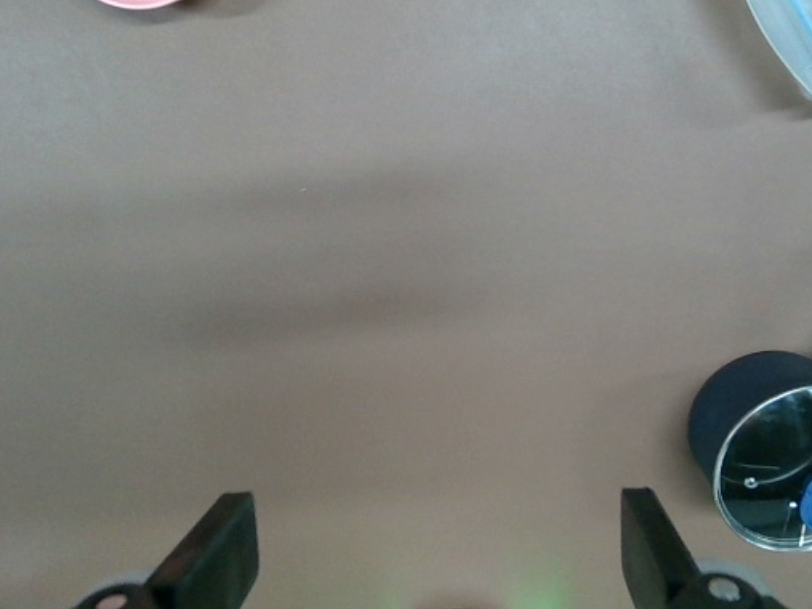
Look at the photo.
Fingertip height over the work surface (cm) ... 41.0
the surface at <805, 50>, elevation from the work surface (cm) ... 6.3
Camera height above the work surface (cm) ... 55.0
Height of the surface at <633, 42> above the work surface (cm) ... 0.0
